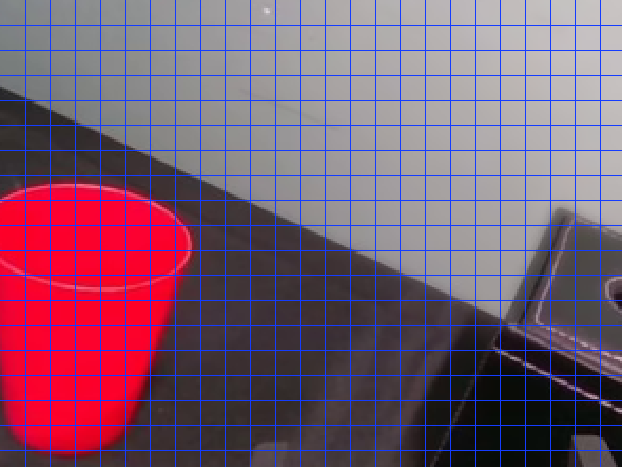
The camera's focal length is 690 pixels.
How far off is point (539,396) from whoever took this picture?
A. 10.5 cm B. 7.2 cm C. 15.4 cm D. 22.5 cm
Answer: D
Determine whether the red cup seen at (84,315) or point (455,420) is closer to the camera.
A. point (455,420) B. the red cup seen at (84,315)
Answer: B
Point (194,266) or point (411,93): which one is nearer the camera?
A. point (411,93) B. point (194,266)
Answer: B
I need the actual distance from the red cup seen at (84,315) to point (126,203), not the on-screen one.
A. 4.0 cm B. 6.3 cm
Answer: B
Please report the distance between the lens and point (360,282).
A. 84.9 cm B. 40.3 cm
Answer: B
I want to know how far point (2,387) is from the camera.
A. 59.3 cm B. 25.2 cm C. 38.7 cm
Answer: B
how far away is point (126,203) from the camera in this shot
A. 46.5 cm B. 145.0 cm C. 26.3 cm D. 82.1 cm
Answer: C
